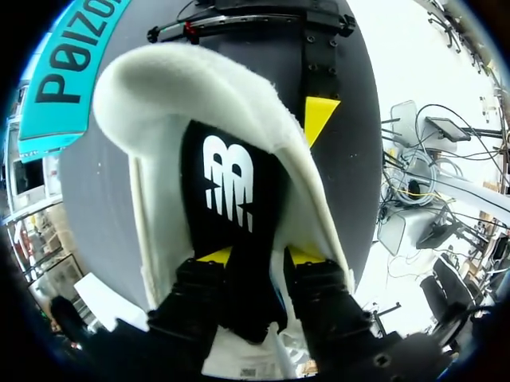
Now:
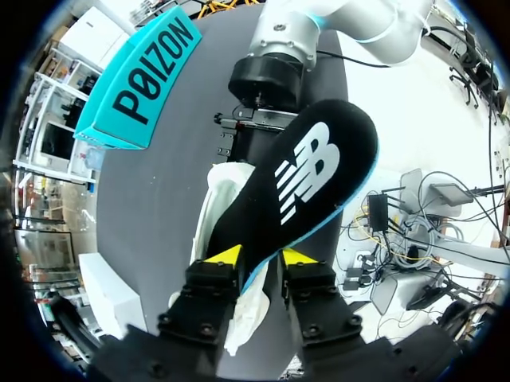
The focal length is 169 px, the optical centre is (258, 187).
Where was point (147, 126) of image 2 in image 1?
[81, 103]
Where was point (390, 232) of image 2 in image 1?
[388, 167]
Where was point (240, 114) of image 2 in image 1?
[191, 15]
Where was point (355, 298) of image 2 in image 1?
hidden
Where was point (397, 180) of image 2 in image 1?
[387, 111]
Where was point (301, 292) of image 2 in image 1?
on the gripper
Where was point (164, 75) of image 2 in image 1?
[94, 38]
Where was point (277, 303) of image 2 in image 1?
hidden
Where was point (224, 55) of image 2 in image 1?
out of view
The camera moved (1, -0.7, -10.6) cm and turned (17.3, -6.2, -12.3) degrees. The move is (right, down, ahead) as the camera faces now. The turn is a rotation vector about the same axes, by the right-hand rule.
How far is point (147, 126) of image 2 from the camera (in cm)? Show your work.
Same point in image 1: (81, 103)
Lens distortion: too large to triangulate
Depth: about 30.3 cm
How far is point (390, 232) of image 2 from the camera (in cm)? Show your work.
Same point in image 1: (388, 167)
Lens distortion: too large to triangulate
Depth: about 68.6 cm
